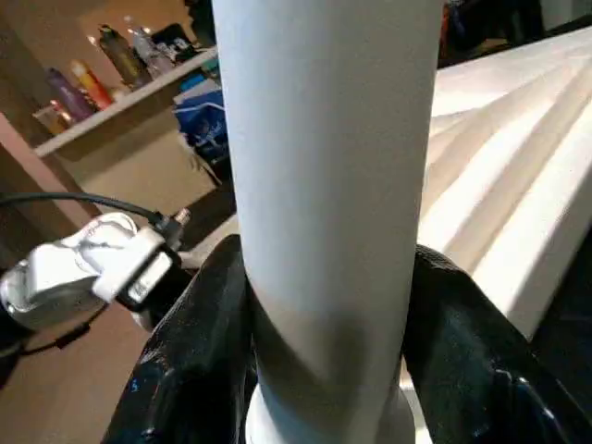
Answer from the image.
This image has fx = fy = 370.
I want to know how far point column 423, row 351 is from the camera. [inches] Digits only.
2.7

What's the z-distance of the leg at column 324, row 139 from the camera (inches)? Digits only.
2.0

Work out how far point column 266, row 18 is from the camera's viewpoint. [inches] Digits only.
1.9

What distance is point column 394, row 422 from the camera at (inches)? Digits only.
3.3

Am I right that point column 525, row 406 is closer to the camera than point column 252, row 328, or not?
yes

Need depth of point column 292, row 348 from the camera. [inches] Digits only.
2.7

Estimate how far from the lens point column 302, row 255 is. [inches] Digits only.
2.4

